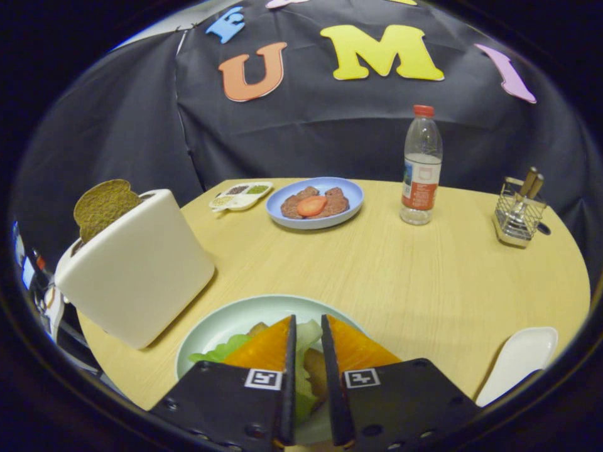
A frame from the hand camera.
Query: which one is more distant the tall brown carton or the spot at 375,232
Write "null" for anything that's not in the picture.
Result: null
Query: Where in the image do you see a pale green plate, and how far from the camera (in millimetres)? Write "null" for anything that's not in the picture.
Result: 217,326, 191 mm
